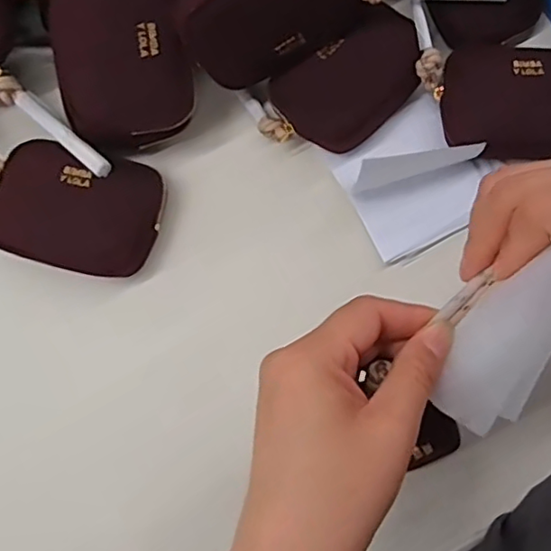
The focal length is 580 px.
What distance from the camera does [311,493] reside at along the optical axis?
0.732ft

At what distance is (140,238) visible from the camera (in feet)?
1.422

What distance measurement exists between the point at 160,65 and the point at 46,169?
0.371ft

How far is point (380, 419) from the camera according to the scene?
0.232m

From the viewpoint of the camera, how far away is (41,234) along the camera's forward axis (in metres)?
0.438

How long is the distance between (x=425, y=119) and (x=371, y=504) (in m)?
0.277

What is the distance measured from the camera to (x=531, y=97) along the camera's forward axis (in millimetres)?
375

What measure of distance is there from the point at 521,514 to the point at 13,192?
1.280 ft

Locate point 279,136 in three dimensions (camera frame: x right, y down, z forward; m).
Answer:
(0.004, -0.102, 0.417)

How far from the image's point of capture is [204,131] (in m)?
0.443

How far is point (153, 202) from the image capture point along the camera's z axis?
0.433 metres

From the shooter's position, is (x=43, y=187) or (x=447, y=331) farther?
(x=43, y=187)

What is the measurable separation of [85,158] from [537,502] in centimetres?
36.2

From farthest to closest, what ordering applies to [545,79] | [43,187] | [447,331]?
[43,187], [545,79], [447,331]

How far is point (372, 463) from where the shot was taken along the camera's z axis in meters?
0.228

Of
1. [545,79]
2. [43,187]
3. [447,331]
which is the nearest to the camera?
[447,331]

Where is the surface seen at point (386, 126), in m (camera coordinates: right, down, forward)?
(0.083, -0.112, 0.417)

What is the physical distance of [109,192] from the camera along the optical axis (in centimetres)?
43.0

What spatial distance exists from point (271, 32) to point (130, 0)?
0.302 feet

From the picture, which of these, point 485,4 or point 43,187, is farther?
point 43,187

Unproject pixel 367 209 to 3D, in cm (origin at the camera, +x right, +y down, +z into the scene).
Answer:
(6.7, -4.9, 41.3)

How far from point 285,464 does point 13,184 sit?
1.041 ft
